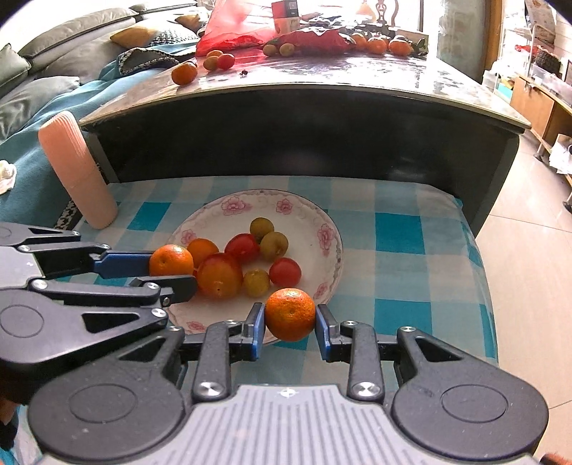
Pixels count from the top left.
* **direct distance the dark glossy table located at 321,74–the pink ribbed cylinder located at 77,167:** 333 millimeters
* **lens-to-dark glossy table located at 321,74 distance:** 258 millimeters
* **camera range to the orange located at 170,260:** 168 millimeters
* **the red plastic bag located at 232,25 depth estimate:** 508 millimeters
* **the spot at 296,88/the spot at 417,344 farther from lens:** the spot at 296,88
* **the pink ribbed cylinder located at 77,167 camera distance:** 263 millimeters
